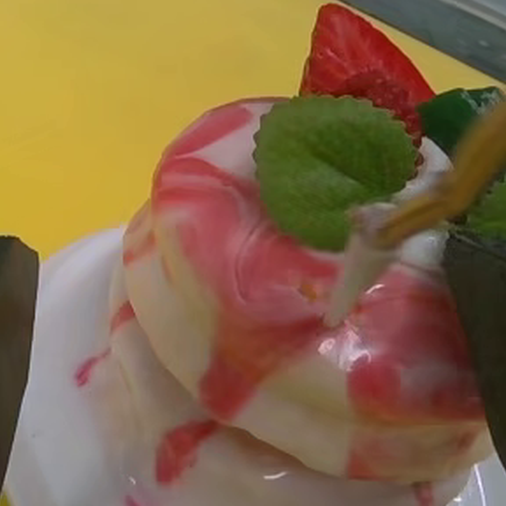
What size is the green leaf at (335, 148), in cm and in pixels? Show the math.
Real size ~ 2.2 cm
Endpoints: (271, 216), (375, 107)
Apparent size = sqrt((375 - 271)**2 + (216 - 107)**2) = 151 px
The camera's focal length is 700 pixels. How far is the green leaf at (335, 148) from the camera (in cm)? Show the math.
Distance = focal length * real size / apparent size = 700 * 2.2 / 151 = 10.2 cm
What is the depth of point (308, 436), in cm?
11.0
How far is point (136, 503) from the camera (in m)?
0.128
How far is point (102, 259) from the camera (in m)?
0.174
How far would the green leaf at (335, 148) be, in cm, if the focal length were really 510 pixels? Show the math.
Distance = focal length * real size / apparent size = 510 * 2.2 / 151 = 7.4 cm
